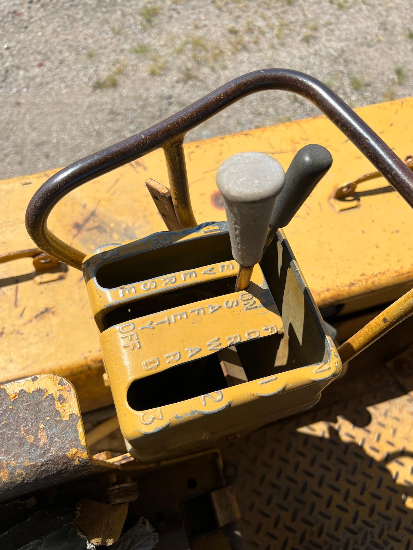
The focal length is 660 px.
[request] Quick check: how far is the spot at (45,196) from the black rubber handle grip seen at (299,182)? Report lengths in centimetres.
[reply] 25.9 cm
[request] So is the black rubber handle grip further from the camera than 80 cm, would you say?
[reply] no
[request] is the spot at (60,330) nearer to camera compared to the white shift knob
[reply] no
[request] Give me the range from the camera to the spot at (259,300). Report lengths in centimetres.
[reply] 72.8 cm
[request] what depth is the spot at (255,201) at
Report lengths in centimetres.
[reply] 54.7 cm
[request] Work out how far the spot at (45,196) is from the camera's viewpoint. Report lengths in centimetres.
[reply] 67.3 cm
